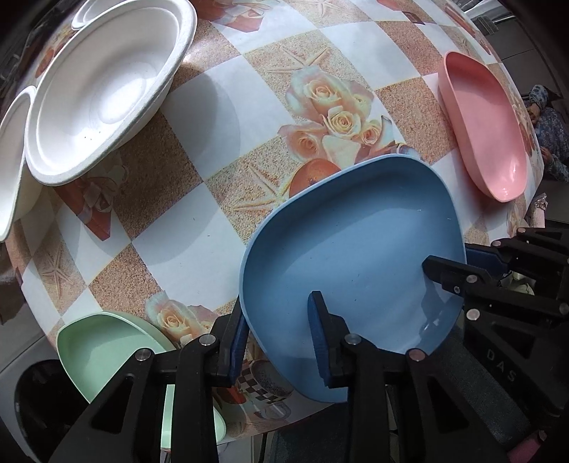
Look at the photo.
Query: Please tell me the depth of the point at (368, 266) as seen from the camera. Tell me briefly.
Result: Somewhere near 5 inches.
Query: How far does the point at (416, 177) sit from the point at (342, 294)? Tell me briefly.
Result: roughly 4 inches
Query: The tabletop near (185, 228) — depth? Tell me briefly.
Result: Estimated at 5 inches.
